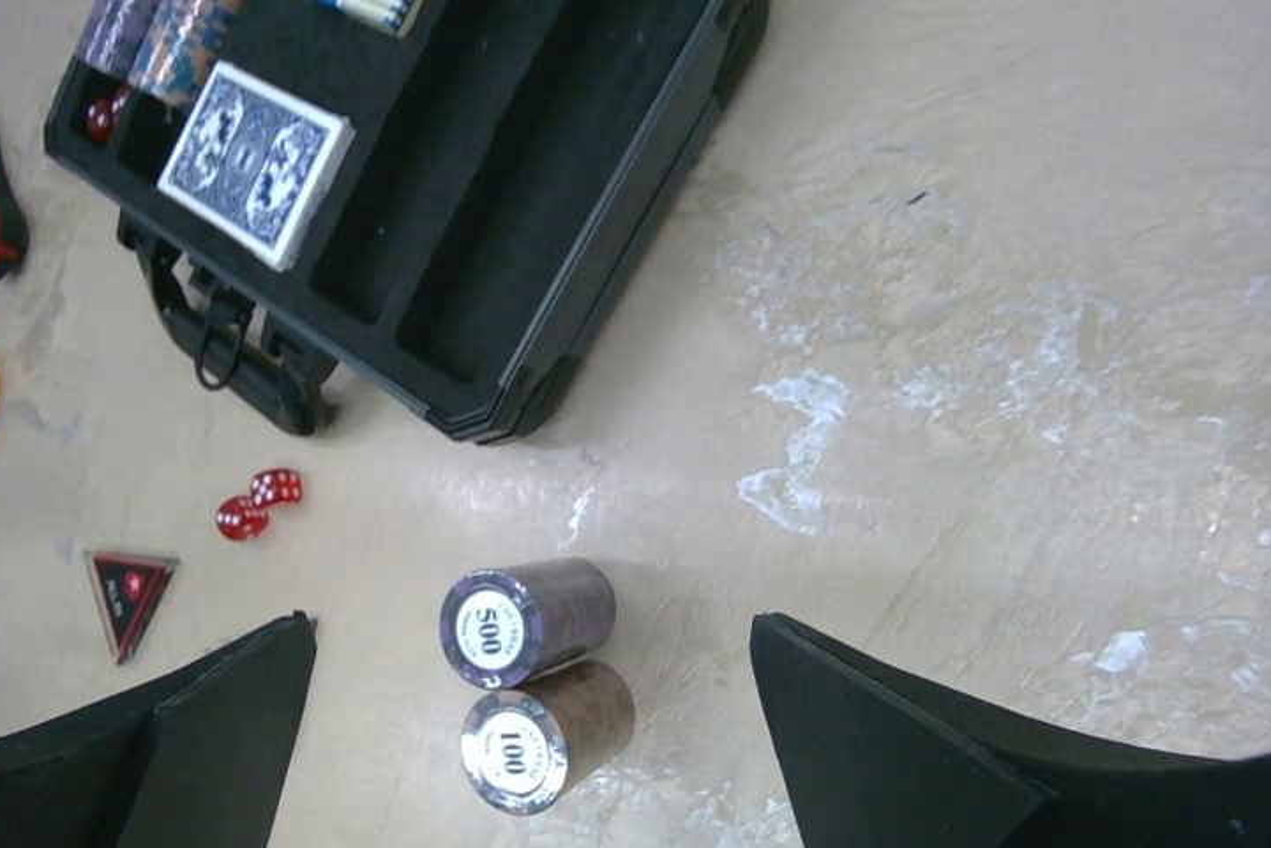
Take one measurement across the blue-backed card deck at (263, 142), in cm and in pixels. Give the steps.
True size ≈ 6.6 cm
Opposite edges: (221, 229), (288, 92)
Size in pixels = √((288 - 221)² + (229 - 92)²) = 153 px
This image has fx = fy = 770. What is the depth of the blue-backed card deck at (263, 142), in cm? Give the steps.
Distance from the camera = focal length · true size / size in pixels = 770 · 6.6 / 153 = 33.2 cm
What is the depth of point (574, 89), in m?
0.301
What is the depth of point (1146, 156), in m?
0.245
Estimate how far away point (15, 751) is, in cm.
7.5
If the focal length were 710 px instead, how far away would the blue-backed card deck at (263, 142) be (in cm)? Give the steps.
Distance from the camera = focal length · true size / size in pixels = 710 · 6.6 / 153 = 30.6 cm
